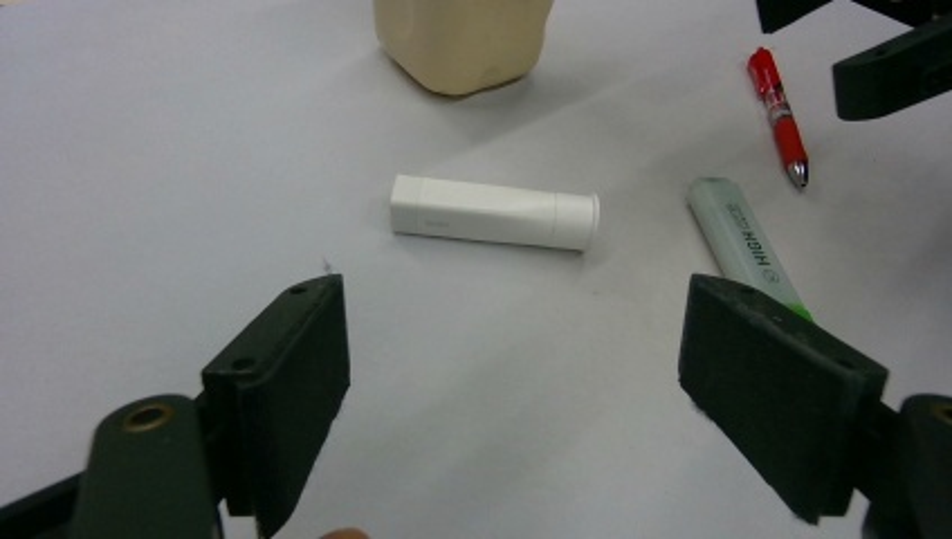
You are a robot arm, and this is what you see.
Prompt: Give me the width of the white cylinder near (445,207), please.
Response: 0.023 m.

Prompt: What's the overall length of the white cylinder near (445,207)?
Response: 0.088 m.

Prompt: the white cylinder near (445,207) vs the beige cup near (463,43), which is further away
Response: The beige cup.

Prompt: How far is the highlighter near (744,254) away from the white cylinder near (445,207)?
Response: 0.135 m.

